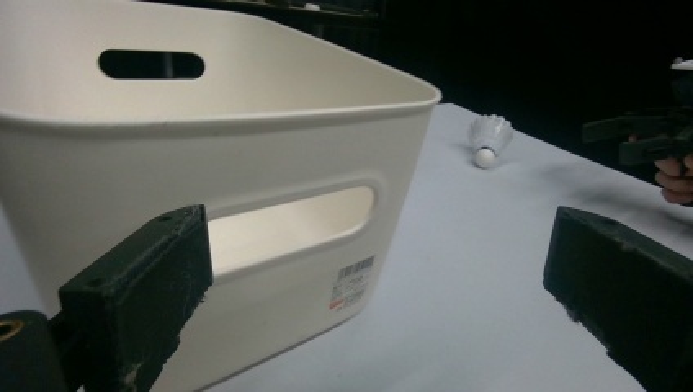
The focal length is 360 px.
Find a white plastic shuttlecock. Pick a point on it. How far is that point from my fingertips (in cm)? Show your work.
Where the fingertips would meet: at (378, 216), depth ≈ 11.2 cm
White plastic shuttlecock: at (489, 128), depth ≈ 50.4 cm
Forward = object depth - fingertip depth = 50.4 - 11.2 = 39.2 cm
Right of the fingertips ≈ 19.6 cm
Down from the fingertips ≈ -10.3 cm
Straight-line distance = √(forward² + right² + down²) = √(39.2² + 19.6² + (-10.3)²) = 45.0 cm
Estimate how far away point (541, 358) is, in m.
0.226
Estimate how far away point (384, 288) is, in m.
0.260
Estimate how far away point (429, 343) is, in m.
0.223
